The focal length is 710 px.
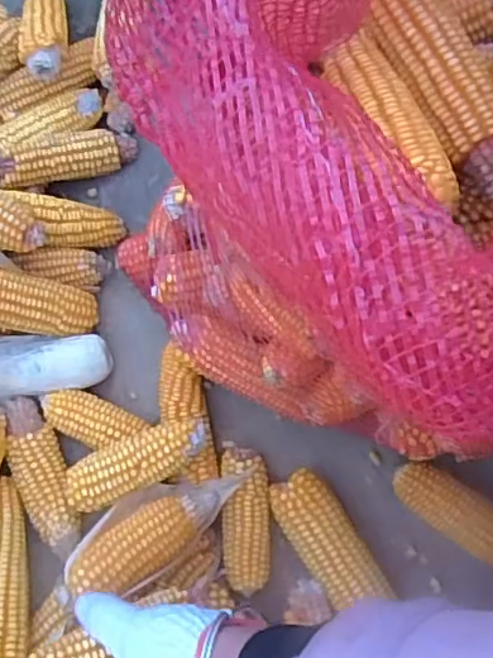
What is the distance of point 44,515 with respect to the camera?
0.567 meters

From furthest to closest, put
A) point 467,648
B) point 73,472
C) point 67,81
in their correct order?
point 67,81, point 73,472, point 467,648

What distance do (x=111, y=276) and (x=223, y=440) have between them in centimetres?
18.2

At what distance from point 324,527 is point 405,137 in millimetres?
321

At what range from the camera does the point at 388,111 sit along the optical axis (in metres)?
0.394

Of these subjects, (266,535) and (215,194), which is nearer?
(215,194)

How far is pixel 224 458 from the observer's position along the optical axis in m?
0.595

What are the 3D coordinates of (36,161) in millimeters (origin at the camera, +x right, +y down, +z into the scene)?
(-190, -151, 617)

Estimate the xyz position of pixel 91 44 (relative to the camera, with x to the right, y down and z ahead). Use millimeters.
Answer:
(-152, -279, 669)

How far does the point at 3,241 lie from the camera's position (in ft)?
1.805

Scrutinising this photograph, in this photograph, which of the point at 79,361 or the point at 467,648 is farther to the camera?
the point at 79,361

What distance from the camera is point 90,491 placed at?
0.550 meters

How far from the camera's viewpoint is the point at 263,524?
0.582 meters

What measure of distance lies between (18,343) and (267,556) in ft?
0.884

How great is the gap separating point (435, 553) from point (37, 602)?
1.082ft

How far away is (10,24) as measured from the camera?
2.121 ft

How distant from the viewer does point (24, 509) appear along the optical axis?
0.576m

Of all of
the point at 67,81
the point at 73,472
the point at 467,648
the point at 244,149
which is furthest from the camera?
the point at 67,81

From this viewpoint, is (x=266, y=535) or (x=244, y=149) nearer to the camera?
(x=244, y=149)

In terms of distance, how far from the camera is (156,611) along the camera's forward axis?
1.396 ft

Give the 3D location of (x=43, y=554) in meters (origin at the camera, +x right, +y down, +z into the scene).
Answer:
(-0.168, 0.184, 0.588)

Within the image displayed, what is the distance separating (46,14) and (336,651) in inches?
22.49

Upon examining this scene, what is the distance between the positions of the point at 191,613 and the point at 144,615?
0.030 metres
